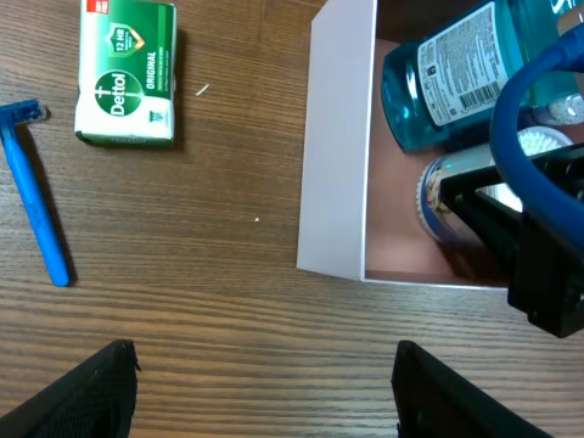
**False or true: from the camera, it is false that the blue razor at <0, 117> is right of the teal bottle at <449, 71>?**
true

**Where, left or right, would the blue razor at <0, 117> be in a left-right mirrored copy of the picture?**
right

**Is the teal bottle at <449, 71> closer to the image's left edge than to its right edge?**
no

